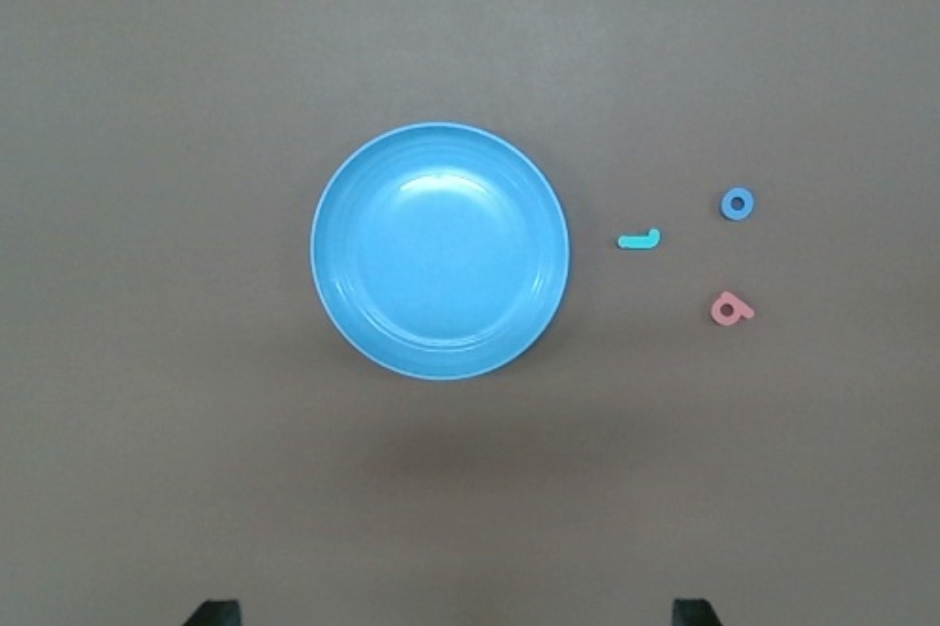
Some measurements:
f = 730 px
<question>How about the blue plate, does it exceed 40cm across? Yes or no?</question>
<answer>No.</answer>
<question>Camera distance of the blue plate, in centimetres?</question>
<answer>About 57.2cm.</answer>
